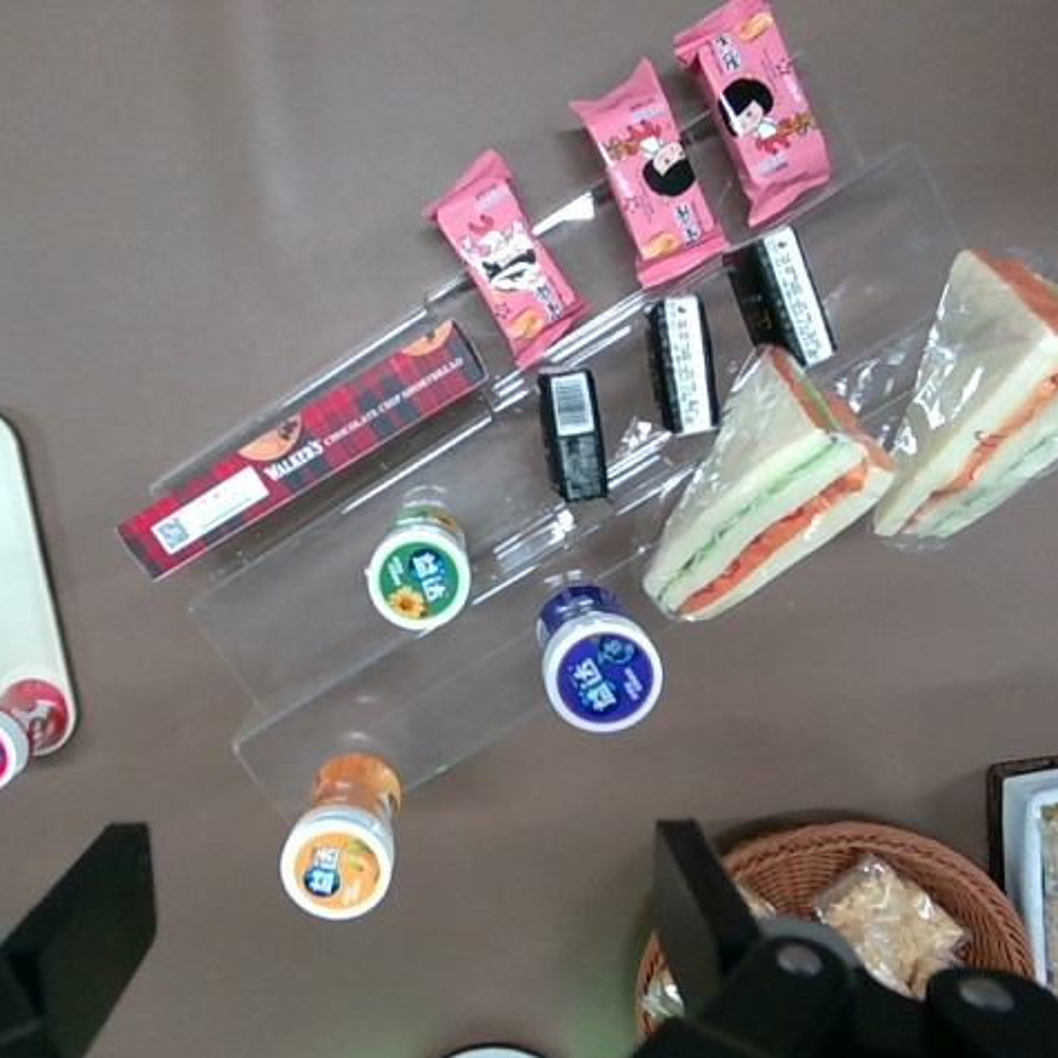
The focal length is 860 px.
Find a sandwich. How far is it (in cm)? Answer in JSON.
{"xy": [794, 467], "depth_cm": 37.3}
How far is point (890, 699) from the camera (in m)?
0.64
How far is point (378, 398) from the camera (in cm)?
49.6
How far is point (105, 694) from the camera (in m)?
0.65
